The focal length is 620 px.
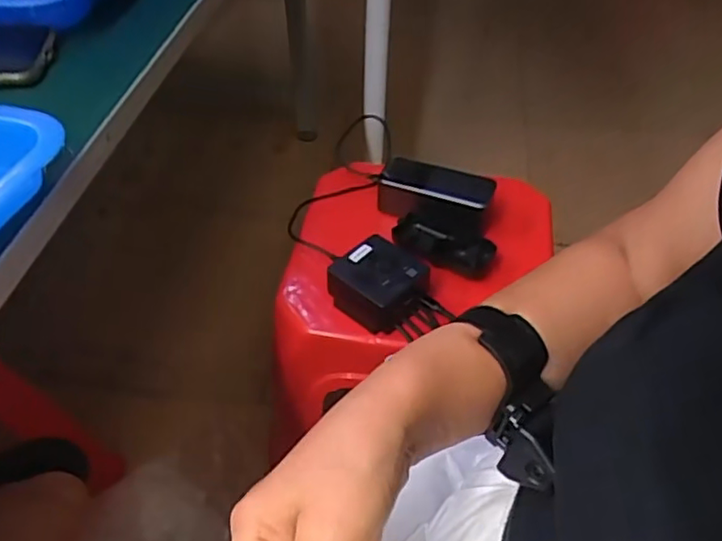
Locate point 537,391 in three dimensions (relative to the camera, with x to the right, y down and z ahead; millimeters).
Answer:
(100, 69, 344)

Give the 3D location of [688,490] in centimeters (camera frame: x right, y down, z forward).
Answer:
(11.9, 8.0, 21.8)

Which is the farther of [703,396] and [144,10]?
[144,10]

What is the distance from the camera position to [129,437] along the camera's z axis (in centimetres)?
104.3

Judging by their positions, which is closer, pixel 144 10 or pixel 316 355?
pixel 316 355

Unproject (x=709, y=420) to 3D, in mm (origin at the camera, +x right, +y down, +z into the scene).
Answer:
(135, 58, 233)

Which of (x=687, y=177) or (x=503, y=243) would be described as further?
(x=503, y=243)

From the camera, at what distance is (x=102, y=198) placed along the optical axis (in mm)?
1298

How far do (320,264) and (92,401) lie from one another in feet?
2.029

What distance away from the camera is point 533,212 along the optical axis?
27.41 inches

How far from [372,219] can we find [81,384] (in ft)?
2.114

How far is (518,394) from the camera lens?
1.103 feet

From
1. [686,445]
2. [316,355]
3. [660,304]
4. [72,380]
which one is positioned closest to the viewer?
[686,445]

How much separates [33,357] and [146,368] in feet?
0.597

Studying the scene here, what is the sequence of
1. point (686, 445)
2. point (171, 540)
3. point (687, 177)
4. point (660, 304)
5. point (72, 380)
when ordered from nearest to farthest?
1. point (686, 445)
2. point (660, 304)
3. point (687, 177)
4. point (171, 540)
5. point (72, 380)

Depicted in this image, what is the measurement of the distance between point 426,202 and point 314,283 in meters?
0.151

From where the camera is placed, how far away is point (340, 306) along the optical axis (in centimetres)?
62.1

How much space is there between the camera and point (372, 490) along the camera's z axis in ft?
0.876

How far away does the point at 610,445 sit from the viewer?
255 mm

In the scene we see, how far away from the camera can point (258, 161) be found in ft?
4.740

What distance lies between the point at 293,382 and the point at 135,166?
2.820ft

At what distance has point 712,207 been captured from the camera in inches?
12.58

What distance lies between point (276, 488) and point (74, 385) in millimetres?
898
